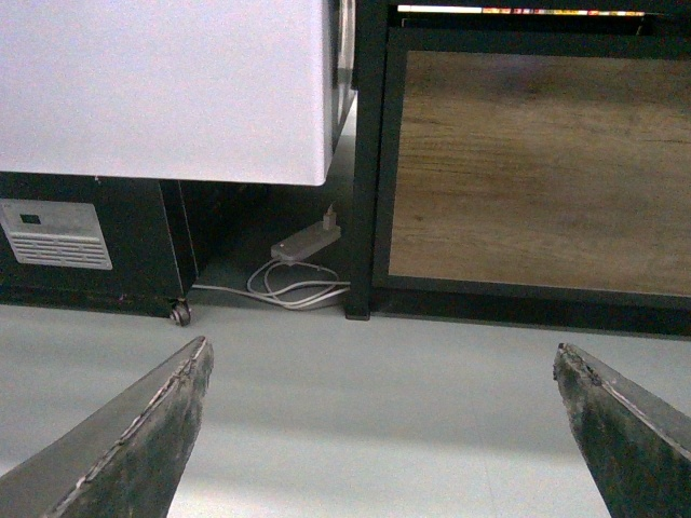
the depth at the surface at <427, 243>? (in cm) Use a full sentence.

The surface at <427, 243> lies at roughly 84.9 cm from the camera.

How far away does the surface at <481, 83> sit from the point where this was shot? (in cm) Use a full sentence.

The camera sees the surface at <481, 83> at a depth of 68.2 cm.

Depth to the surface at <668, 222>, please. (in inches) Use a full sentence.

The range from the camera to the surface at <668, 222> is 30.7 in.

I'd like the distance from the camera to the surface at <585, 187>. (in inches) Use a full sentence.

The surface at <585, 187> is at a depth of 29.7 in.

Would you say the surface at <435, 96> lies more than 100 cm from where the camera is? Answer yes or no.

No.

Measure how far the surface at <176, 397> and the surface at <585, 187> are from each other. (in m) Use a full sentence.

The actual distance between the surface at <176, 397> and the surface at <585, 187> is close to 0.827 m.

